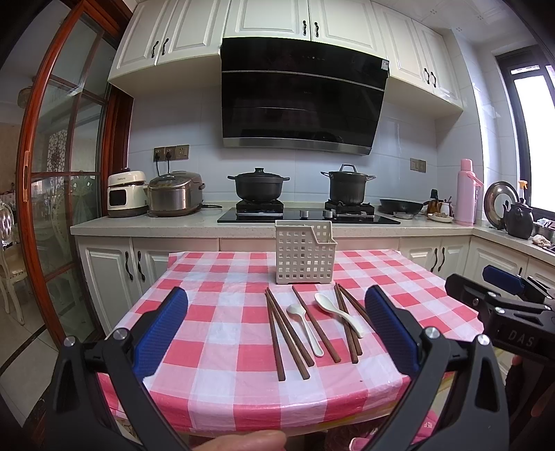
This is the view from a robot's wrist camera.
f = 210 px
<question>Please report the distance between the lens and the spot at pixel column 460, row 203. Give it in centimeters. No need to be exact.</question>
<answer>90 cm</answer>
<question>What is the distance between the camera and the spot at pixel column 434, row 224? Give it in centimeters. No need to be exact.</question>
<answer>89 cm</answer>
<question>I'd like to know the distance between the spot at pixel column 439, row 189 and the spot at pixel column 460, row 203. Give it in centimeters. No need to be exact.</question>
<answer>54 cm</answer>
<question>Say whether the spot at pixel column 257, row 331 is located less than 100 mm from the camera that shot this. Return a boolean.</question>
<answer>false</answer>
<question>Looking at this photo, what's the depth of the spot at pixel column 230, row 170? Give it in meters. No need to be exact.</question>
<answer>1.26 m</answer>
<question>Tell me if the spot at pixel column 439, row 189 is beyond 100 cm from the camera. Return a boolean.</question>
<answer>true</answer>
